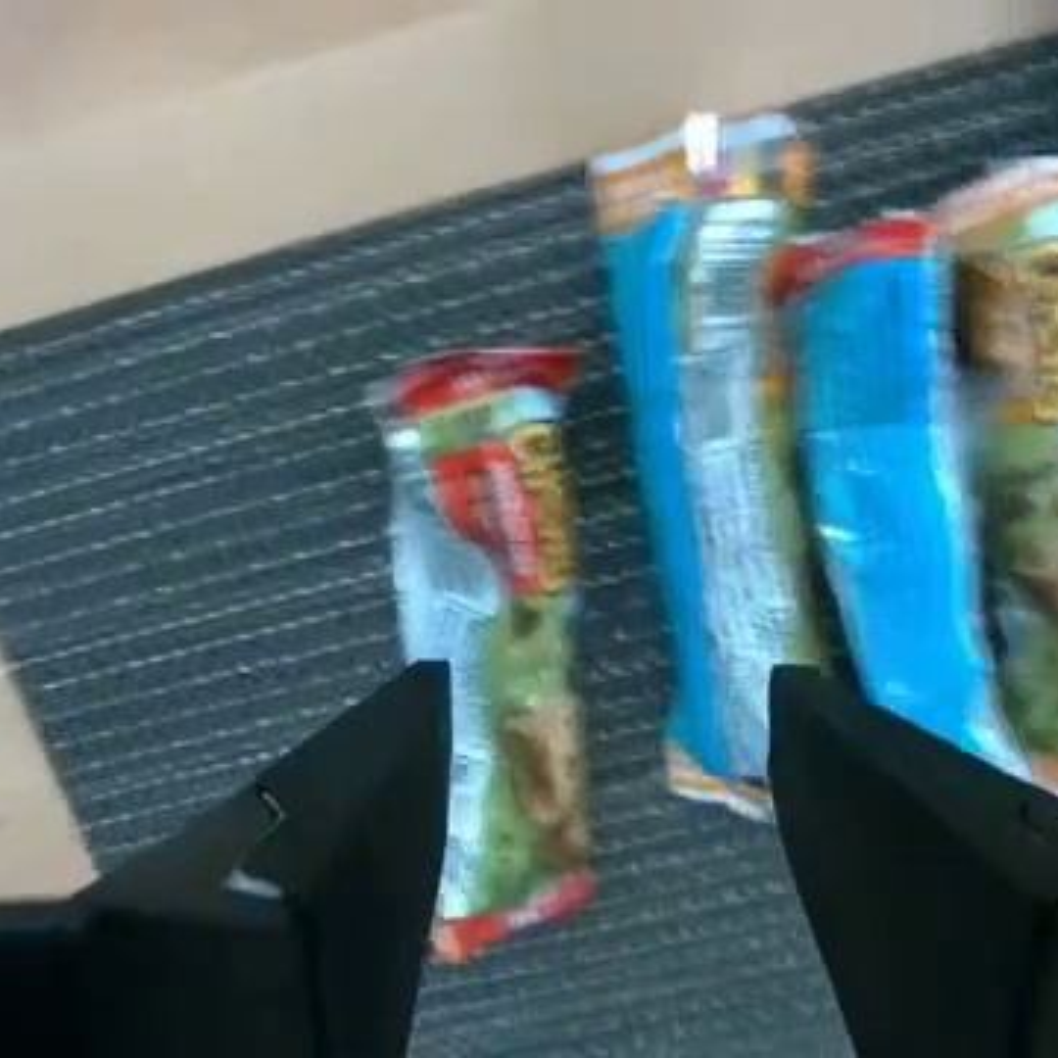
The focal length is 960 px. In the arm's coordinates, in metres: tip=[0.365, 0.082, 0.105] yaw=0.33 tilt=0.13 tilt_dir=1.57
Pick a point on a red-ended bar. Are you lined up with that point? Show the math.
Red-ended bar: at (492, 636)
Spot straight below the gripper: (560, 549)
Gap right in the image ~ -0.013 m
Gap up in the image ~ -0.019 m
Image right, in the arm's axes = (cos(yaw), sin(yaw)) = (cos(0.33), sin(0.33)) = (0.946, 0.324)
Image up, in the arm's axes = (-sin(yaw), cos(yaw)) = (-0.324, 0.946)
Move = gap right * image right + gap up * image up = -0.013 * (0.946, 0.324) + (-0.019) * (-0.324, 0.946) = (-0.006, -0.022) m
Goal = tip + move = (0.365, 0.082) + (-0.006, -0.022) = (0.359, 0.060) m
Length of the move = sqrt((-0.006)**2 + (-0.022)**2) = 0.023 m
Lined up (within 0.02 m)? 0.023 >= 0.02, so no
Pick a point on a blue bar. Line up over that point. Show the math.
Blue bar: at (706, 468)
Spot straight below the gripper: (560, 549)
Gap right in the image ~ 0.027 m
Gap up in the image ~ 0.016 m
Image right, in the arm's axes = (cos(yaw), sin(yaw)) = (cos(0.33), sin(0.33)) = (0.946, 0.324)
Image up, in the arm's axes = (-sin(yaw), cos(yaw)) = (-0.324, 0.946)
Move = gap right * image right + gap up * image up = 0.027 * (0.946, 0.324) + 0.016 * (-0.324, 0.946) = (0.020, 0.024) m
Goal = tip + move = (0.365, 0.082) + (0.020, 0.024) = (0.385, 0.106) m
Length of the move = sqrt(0.020**2 + 0.024**2) = 0.031 m
Already lined up (within 0.02 m)? 0.031 >= 0.02, so no
